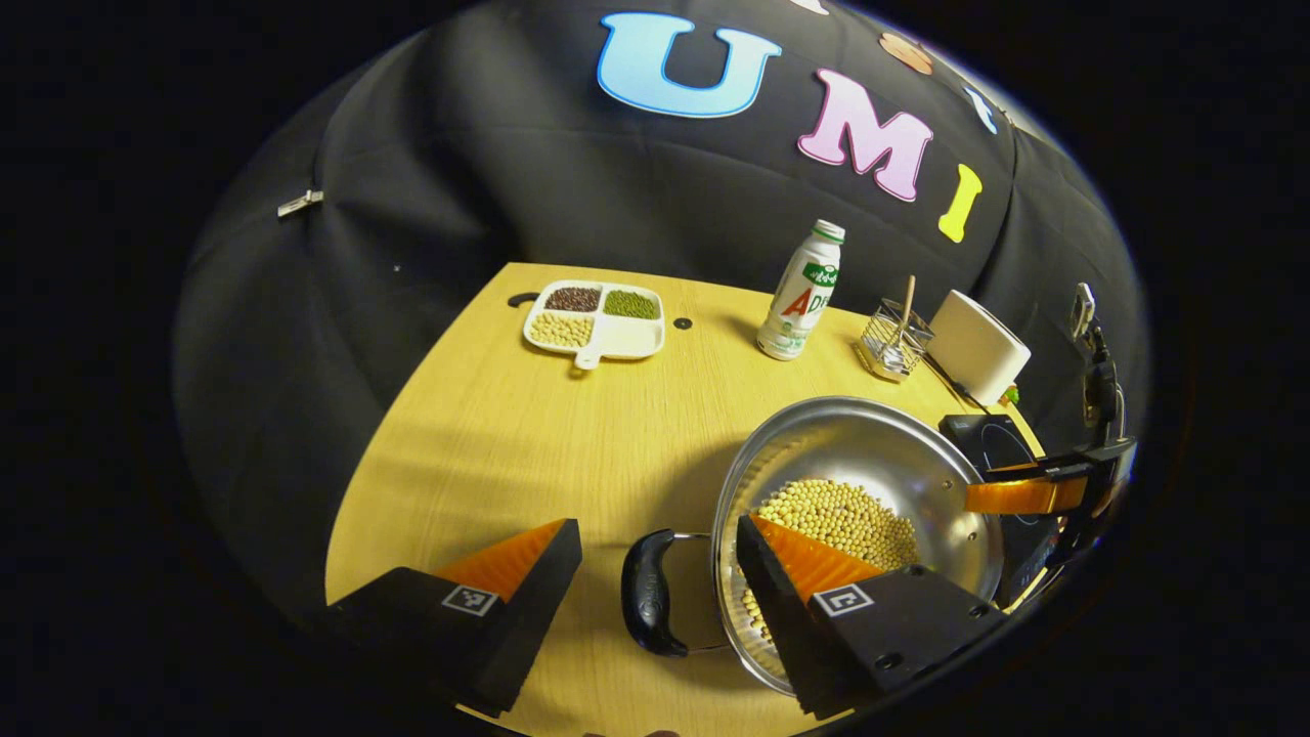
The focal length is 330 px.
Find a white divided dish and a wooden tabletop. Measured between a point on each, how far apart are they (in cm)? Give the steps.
White divided dish: pixel (596, 319), depth ≈ 36.1 cm
Wooden tabletop: pixel (532, 430), depth ≈ 24.9 cm
Gap across the image ≈ 12.6 cm
Depth gap = 36.1 − 24.9 = 11.2 cm
Distance = √(gap across the image² + depth gap²) = √(12.6² + 11.2²) = 16.9 cm
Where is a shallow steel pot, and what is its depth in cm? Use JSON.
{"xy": [858, 512], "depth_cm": 22.7}
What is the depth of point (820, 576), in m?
0.083
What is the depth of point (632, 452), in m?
0.252
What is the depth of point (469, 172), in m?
0.383
